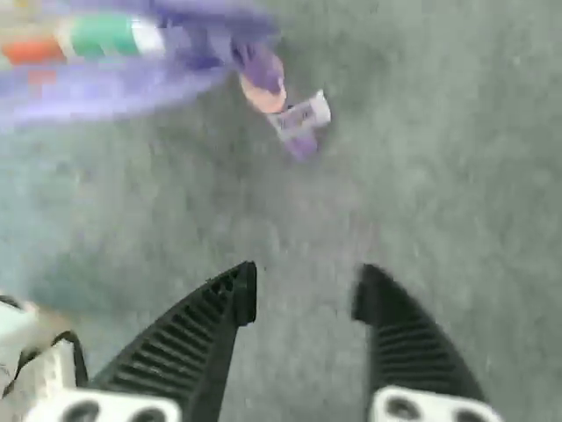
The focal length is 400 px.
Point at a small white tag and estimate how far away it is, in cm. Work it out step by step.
Location: (309, 114)
Opposite edges: (276, 129), (327, 105)
Span in pixels = √((327 − 276)² + (129 − 105)²) = 56 px
Physical span ≈ 3.9 cm
Depth = focal length × physical span ÷ span in pixels = 400 × 3.9 ÷ 56 = 27.9 cm
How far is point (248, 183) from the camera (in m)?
0.27
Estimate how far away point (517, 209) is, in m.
0.27
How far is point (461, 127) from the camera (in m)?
0.27
